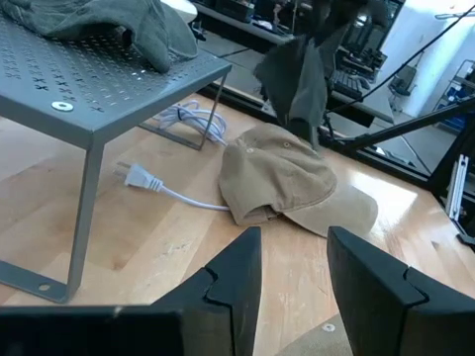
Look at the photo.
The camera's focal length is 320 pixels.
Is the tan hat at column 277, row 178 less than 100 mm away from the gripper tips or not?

No

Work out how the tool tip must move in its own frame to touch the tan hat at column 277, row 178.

Right: 5 mm, down: 71 mm and forward: 263 mm

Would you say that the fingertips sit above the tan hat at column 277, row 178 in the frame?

No

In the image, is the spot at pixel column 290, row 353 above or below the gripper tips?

Below

